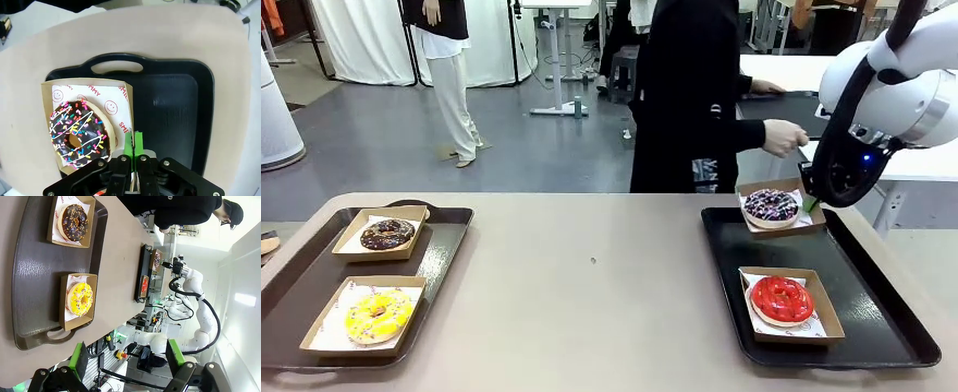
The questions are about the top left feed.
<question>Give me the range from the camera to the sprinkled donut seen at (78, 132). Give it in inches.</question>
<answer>6.1 inches</answer>
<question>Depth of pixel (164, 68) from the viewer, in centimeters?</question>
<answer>20.8 centimeters</answer>
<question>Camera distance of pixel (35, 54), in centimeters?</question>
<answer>27.4 centimeters</answer>
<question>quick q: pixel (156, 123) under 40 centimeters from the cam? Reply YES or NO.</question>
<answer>YES</answer>
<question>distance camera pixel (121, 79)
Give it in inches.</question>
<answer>9.2 inches</answer>
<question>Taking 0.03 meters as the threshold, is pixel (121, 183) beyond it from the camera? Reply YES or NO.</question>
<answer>YES</answer>
